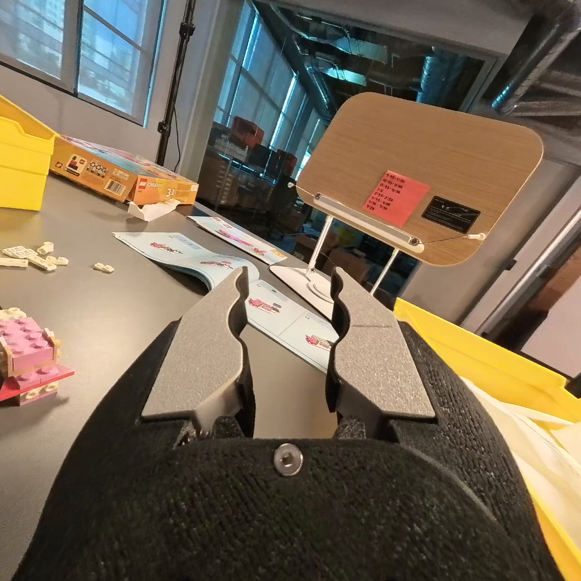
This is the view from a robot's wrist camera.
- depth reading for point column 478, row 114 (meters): 2.79
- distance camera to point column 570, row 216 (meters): 2.97
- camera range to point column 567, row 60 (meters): 2.23
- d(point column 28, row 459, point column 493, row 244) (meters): 4.41
